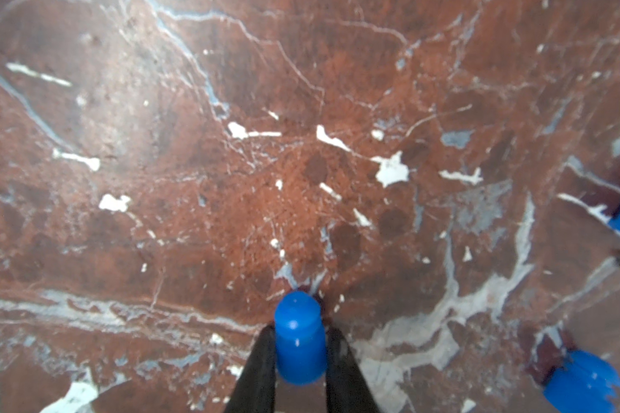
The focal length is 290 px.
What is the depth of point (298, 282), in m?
0.093
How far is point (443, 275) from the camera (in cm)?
9.5
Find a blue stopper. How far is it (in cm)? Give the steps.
Location: (297, 313)
Opposite edges: (276, 339), (325, 336)
Span in the image = sqrt((325 - 276)**2 + (339 - 336)**2) = 49 px
Real span ~ 1.5 cm
Distance from the camera = focal length * real span / span in the image = 290 * 1.5 / 49 = 8.9 cm
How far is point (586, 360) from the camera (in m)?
0.100
